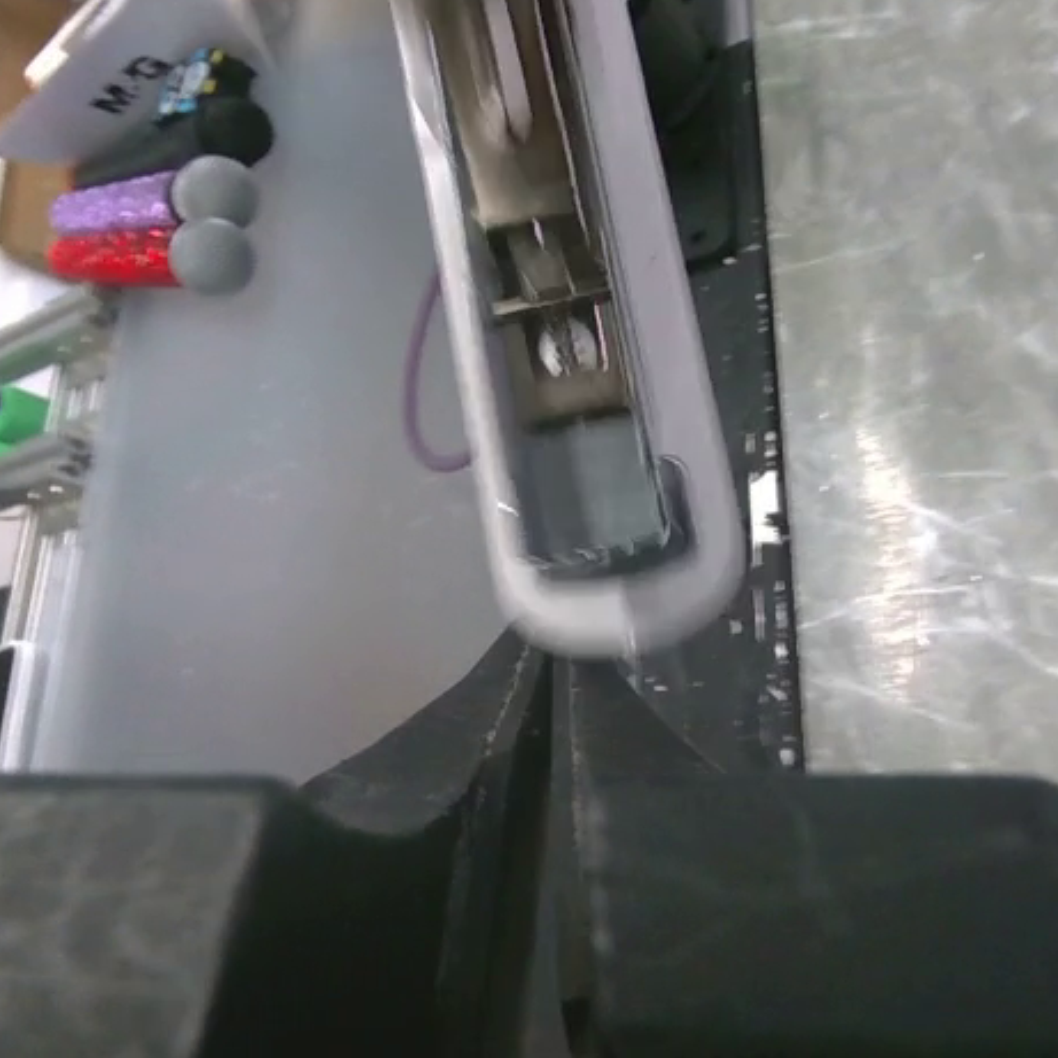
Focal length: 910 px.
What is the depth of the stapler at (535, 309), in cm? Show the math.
Physical size: about 2.9 cm
Opposite edges: (449, 324), (686, 284)
Size in pixels = sqrt((686 - 449)^2 + (324 - 284)^2) = 240 px
Depth = focal length * physical size / size in pixels = 910 * 2.9 / 240 = 11.0 cm
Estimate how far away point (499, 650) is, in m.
0.118
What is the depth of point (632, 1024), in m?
0.029
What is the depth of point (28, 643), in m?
0.615
